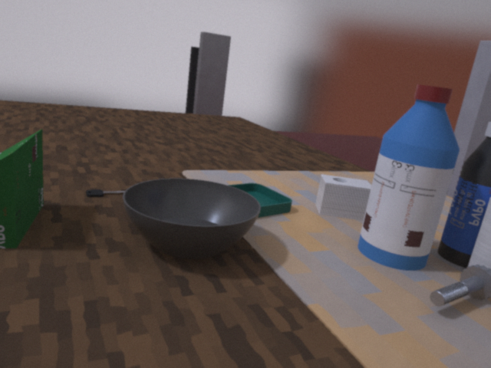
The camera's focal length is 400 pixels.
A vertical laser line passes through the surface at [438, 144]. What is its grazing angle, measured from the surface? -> About 32 degrees
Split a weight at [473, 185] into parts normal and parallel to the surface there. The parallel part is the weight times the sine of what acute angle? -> About 89 degrees
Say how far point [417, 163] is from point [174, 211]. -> About 23.6 cm
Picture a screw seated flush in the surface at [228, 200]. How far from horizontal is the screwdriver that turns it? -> About 26 degrees
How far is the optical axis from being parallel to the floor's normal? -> About 73 degrees
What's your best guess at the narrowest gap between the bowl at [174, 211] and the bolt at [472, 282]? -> About 15.0 cm
